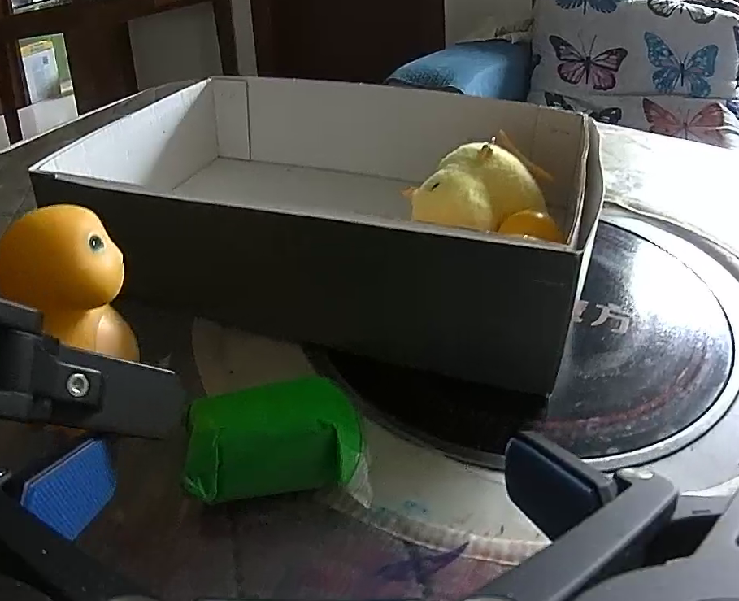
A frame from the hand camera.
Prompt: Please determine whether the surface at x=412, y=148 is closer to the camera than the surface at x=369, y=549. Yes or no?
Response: No

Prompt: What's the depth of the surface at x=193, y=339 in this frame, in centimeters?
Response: ~28.0 cm

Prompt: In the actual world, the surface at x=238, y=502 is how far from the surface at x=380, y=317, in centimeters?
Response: ~9.6 cm

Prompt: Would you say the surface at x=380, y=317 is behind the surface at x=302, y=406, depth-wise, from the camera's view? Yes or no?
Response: Yes

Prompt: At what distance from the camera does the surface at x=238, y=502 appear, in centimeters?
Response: ~19.9 cm

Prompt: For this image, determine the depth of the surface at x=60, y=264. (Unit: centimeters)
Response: ~18.4 cm

